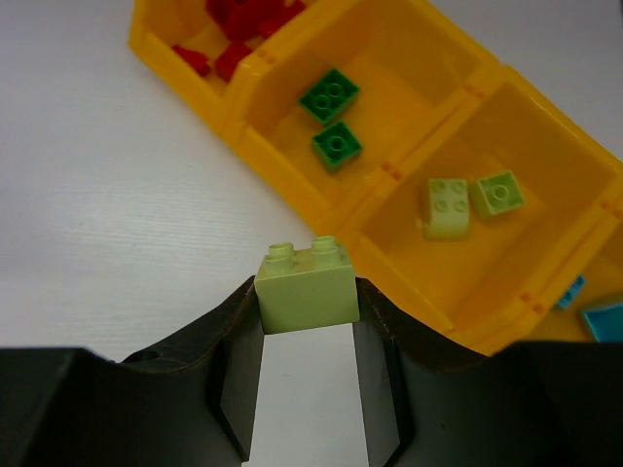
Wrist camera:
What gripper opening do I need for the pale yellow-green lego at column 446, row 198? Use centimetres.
3.5
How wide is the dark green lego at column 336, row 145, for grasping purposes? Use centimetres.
3.4
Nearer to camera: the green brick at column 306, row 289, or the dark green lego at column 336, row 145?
green brick
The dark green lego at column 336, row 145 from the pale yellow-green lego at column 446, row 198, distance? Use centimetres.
9.9
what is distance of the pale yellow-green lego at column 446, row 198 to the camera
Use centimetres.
30.6
